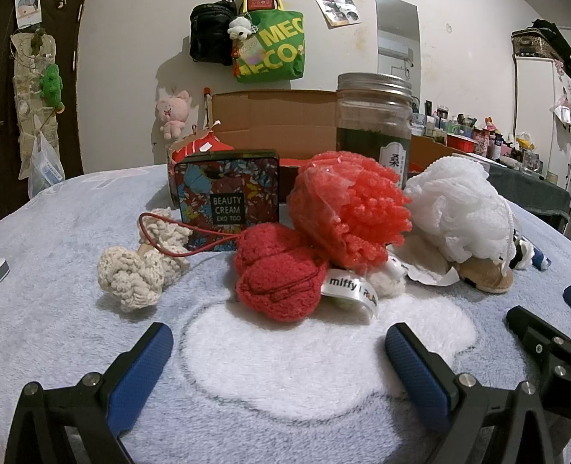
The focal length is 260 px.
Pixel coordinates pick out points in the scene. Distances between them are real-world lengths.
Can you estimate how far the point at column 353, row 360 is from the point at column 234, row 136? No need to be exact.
18 inches

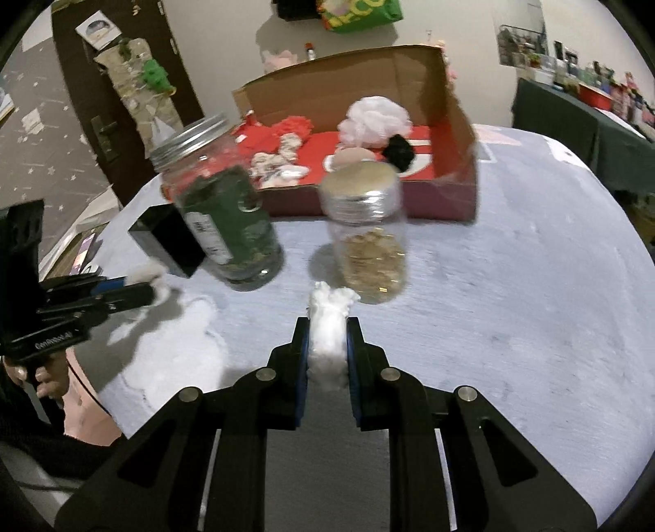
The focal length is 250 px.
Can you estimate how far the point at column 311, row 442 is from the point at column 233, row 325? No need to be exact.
4 inches

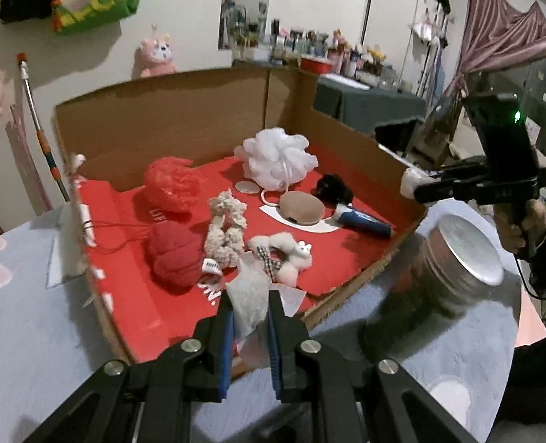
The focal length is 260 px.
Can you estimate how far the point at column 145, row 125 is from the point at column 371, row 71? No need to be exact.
64 inches

